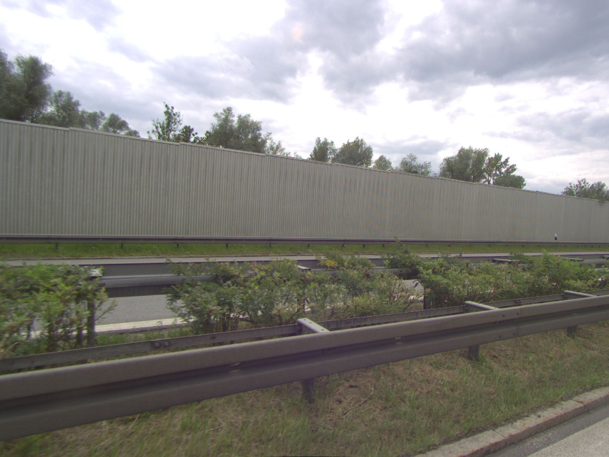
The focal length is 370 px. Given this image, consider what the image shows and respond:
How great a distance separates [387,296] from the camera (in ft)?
12.4

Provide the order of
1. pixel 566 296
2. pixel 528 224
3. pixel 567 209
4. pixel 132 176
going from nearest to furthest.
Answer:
1. pixel 566 296
2. pixel 132 176
3. pixel 528 224
4. pixel 567 209

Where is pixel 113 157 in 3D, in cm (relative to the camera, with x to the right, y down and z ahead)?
(-759, -270, 1506)

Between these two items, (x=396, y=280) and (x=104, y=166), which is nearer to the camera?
(x=396, y=280)

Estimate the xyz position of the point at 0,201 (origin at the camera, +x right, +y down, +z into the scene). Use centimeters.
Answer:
(-1074, -91, 1343)

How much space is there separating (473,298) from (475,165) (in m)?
68.4

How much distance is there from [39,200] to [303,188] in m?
11.2

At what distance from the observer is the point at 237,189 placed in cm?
1765

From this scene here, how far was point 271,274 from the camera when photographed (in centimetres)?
377

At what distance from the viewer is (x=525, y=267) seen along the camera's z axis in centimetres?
560

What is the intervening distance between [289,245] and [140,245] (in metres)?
6.17

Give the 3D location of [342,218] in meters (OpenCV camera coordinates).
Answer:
(2.11, -0.55, 20.71)

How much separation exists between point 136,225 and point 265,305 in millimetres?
14221

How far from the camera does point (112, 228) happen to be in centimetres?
1516

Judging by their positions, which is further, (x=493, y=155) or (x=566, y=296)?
(x=493, y=155)

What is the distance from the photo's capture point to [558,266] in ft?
18.2

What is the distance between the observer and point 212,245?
50.5ft

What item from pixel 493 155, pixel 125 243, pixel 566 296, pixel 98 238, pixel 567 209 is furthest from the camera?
pixel 493 155

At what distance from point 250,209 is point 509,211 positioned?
21214 millimetres

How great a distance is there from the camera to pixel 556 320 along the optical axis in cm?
401

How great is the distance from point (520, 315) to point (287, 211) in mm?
15649

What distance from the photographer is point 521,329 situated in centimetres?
363

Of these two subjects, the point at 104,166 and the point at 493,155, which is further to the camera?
the point at 493,155
